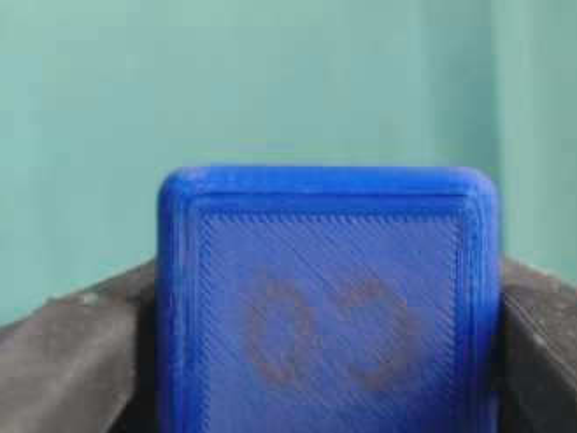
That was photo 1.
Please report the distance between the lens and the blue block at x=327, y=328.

~138 mm

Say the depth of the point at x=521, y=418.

~143 mm

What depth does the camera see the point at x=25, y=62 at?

~471 mm

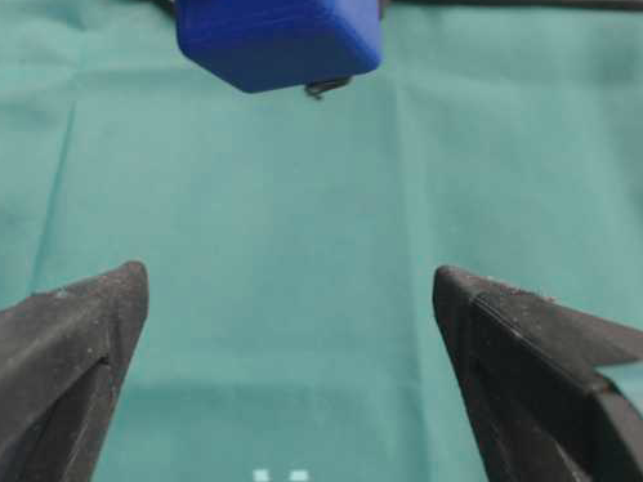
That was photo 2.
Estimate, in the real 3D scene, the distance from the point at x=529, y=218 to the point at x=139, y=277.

~436 mm

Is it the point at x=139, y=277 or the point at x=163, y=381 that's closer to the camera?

The point at x=139, y=277

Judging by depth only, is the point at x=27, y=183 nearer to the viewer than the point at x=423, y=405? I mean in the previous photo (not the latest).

No

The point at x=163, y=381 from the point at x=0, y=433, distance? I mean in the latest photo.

~380 mm

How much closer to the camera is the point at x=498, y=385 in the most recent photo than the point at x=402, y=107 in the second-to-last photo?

325 mm

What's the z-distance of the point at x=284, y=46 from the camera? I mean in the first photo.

~475 mm

